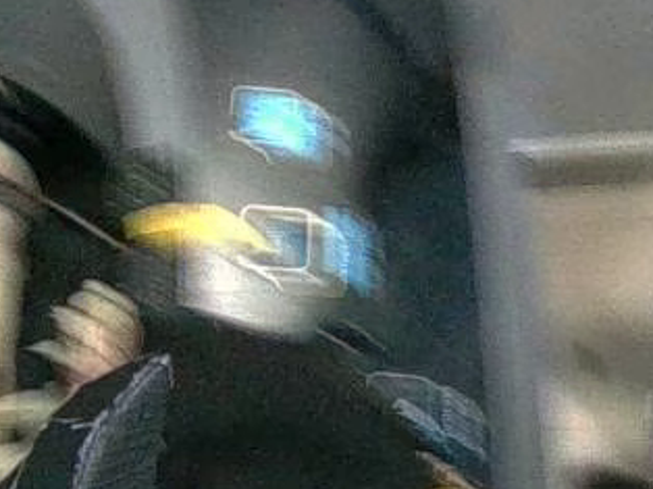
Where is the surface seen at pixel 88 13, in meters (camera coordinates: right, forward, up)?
(-0.078, 0.278, 0.075)

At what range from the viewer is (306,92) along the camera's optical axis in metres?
0.262

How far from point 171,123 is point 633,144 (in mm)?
796

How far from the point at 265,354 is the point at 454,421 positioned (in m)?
0.053

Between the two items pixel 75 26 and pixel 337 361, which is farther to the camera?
pixel 75 26

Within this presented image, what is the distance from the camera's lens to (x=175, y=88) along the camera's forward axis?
0.259 metres

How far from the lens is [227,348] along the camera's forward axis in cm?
20.3

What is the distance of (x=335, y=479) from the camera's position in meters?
0.159

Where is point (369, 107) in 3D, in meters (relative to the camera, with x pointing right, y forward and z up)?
(0.013, 0.264, 0.042)

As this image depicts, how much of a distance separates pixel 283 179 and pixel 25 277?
76mm

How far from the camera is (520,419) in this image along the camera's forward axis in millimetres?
225

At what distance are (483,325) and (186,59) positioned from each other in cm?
12.1

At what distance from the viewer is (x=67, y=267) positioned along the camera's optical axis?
227mm

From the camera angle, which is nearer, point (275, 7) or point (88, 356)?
point (88, 356)

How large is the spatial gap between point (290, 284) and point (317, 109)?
2.44 inches

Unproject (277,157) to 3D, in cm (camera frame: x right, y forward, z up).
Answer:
(-1.4, 24.8, 2.5)

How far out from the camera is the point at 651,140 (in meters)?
0.945

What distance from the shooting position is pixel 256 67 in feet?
0.867

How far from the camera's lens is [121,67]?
27.0 cm

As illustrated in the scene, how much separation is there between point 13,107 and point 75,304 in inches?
4.86
